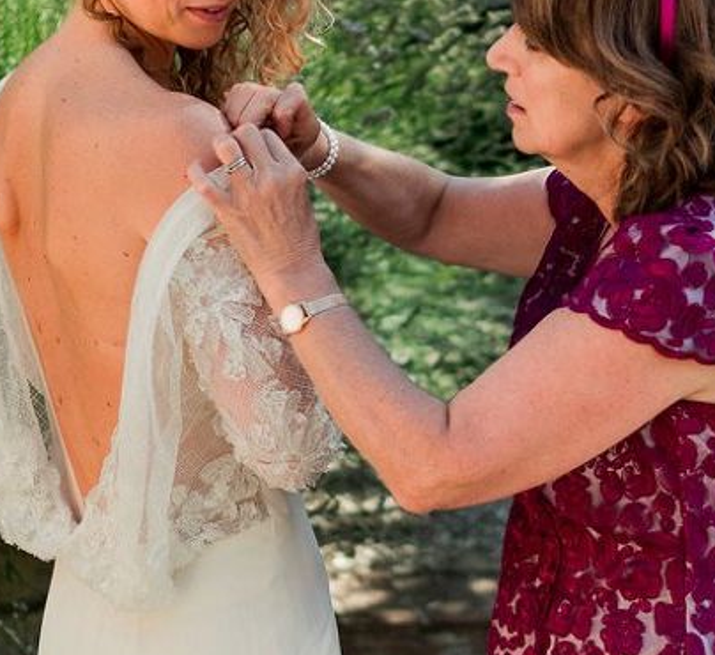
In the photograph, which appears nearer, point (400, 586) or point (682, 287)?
point (682, 287)

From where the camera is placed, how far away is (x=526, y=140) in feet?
6.92

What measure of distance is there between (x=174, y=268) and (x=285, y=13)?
528 mm

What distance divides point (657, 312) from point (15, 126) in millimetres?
773

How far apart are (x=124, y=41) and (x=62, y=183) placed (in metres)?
0.22

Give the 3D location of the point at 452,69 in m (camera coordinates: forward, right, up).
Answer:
(4.25, 0.23, 0.61)

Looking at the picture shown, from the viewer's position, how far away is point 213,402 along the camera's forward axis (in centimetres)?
207

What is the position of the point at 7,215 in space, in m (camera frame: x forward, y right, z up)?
(2.14, -0.42, 0.13)

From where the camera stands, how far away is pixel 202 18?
6.95 feet

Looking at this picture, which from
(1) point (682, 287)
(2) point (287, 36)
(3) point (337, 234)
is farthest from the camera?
(3) point (337, 234)

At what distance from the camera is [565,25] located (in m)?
1.99

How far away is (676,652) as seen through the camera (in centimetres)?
206

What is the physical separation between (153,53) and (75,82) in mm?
187

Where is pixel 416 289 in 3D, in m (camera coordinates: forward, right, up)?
(4.40, 0.15, 0.09)

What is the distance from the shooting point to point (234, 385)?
1965 millimetres

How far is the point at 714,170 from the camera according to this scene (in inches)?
79.1

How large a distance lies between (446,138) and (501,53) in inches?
104

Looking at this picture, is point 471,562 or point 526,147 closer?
point 526,147

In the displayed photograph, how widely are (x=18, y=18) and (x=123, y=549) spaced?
1839 mm

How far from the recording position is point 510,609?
222cm

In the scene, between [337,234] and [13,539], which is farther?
[337,234]

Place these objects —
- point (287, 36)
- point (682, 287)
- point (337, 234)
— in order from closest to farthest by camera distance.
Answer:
point (682, 287), point (287, 36), point (337, 234)

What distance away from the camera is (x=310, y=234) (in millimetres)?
1993
